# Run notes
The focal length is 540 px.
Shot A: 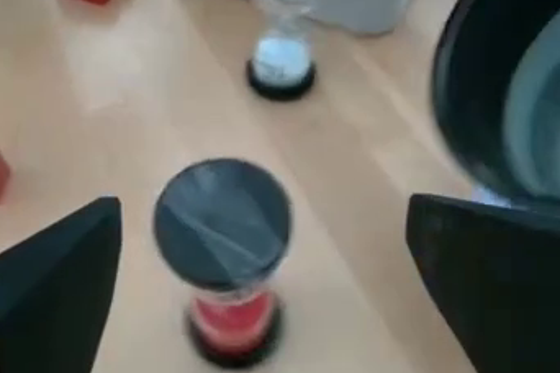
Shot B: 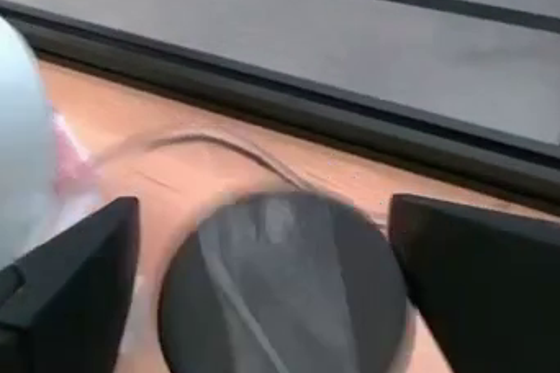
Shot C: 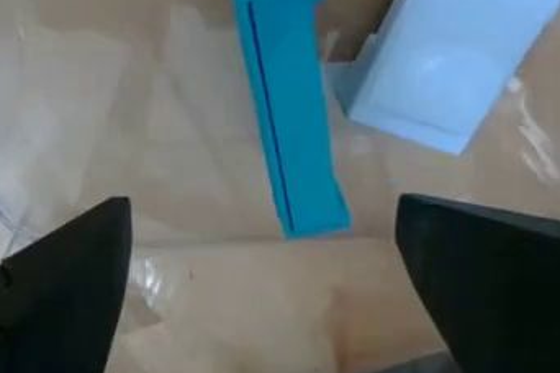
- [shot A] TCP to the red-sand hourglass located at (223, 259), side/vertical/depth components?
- 1.0 centimeters left, 4.1 centimeters down and 4.7 centimeters forward, gripper frame.
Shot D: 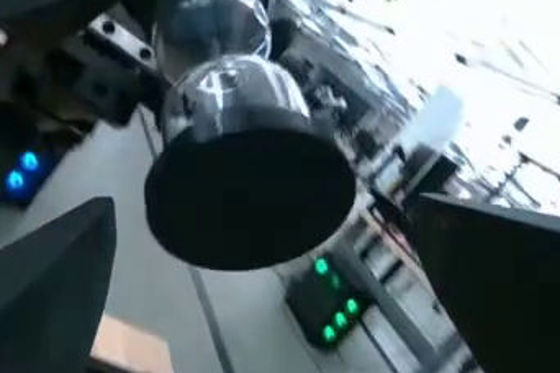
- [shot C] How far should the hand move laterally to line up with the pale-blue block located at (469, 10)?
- I'd say 4.7 centimeters right.
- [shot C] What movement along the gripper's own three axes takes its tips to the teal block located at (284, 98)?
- Move 0.3 centimeters right, 2.3 centimeters up and 1.0 centimeters forward.
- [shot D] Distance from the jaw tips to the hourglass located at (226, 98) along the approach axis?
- The hourglass located at (226, 98): 1.4 centimeters.
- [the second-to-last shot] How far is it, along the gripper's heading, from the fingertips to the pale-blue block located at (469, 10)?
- 2.9 centimeters more.
